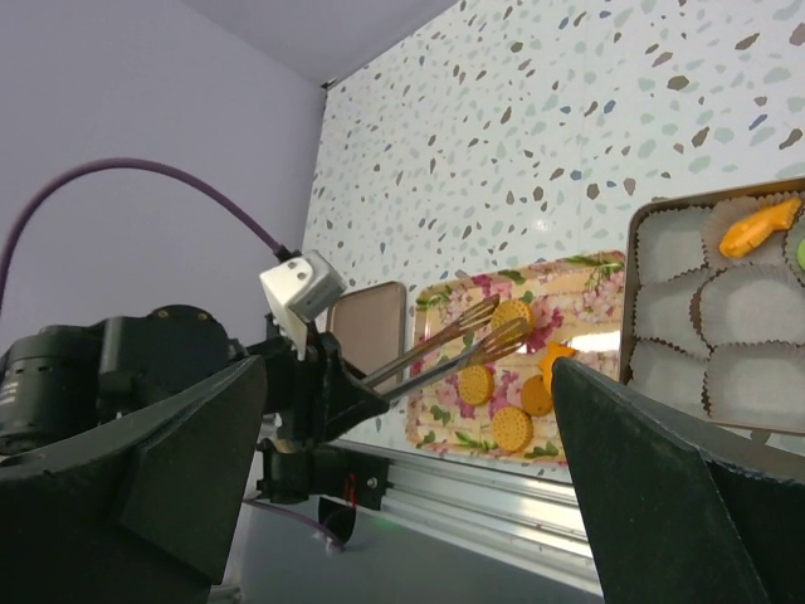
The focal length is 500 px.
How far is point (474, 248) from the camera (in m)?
0.65
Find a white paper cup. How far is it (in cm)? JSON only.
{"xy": [752, 302], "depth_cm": 38.7}
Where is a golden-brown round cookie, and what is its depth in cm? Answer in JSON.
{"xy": [535, 399], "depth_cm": 51.9}
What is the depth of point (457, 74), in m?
0.75
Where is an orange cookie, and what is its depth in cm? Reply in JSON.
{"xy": [512, 428], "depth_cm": 52.8}
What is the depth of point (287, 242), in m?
1.03
